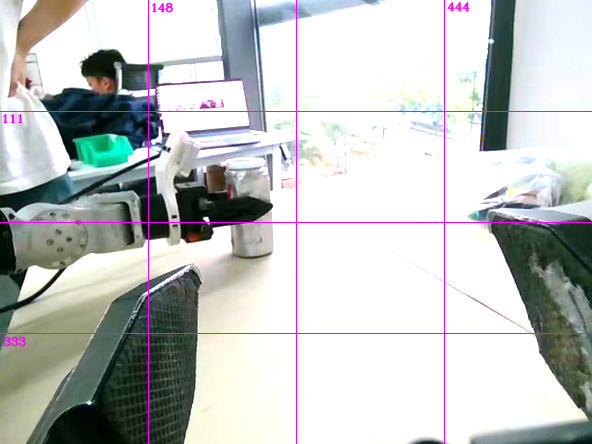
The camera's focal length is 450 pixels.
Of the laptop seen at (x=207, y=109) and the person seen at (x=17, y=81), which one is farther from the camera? laptop
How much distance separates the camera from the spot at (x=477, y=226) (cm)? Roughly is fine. 57
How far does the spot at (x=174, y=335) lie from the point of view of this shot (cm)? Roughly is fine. 8
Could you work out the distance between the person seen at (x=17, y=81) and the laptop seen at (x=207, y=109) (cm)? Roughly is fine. 80
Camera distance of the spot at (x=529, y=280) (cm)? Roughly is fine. 8
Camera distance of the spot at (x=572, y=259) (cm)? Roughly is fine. 7
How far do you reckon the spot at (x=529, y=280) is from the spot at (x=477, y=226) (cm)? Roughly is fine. 52
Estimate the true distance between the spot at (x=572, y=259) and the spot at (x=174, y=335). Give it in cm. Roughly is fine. 7
